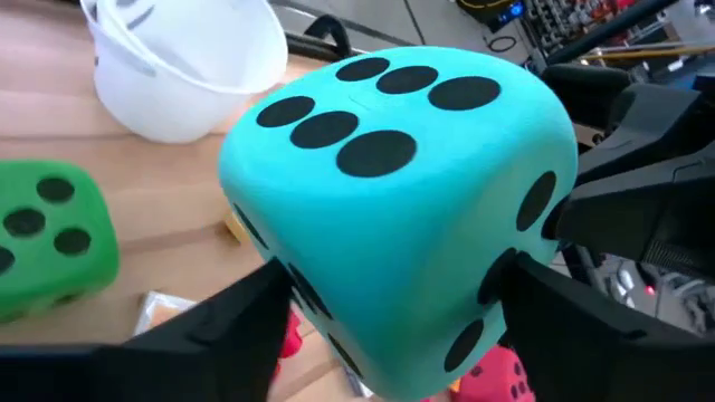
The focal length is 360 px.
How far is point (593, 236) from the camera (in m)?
0.12
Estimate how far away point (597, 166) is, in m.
0.14
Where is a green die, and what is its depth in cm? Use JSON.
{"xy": [45, 241], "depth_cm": 19.4}
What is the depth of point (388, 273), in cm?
7.4
